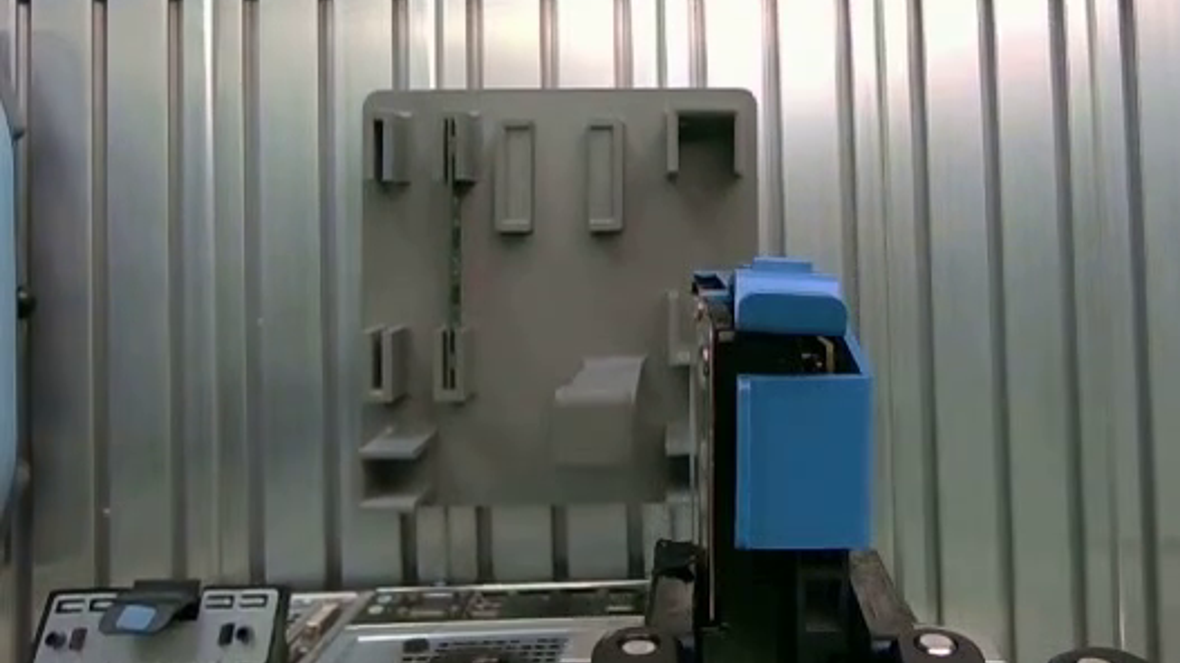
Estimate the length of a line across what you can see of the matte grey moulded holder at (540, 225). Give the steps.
Physical span ≈ 21.5 cm
Edges: (557, 90), (557, 502)
Span in pixels = 502 − 90 = 412 px
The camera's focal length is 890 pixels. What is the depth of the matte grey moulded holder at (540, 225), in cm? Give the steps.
Distance from the camera = focal length × physical span / span in pixels = 890 × 21.5 / 412 = 46.4 cm
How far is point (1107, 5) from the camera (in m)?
0.49
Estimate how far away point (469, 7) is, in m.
0.47
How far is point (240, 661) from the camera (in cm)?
32.6
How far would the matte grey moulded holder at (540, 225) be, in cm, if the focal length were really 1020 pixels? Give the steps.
Distance from the camera = focal length × physical span / span in pixels = 1020 × 21.5 / 412 = 53.2 cm
